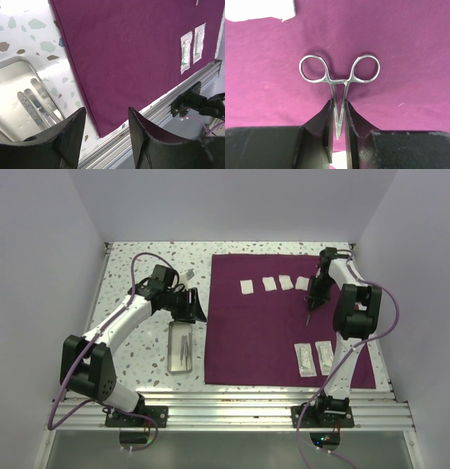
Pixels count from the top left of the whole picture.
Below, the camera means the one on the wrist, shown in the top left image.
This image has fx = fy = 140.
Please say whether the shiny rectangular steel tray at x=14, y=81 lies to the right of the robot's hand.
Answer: nope
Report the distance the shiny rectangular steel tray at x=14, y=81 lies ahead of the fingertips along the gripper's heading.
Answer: approximately 57 millimeters
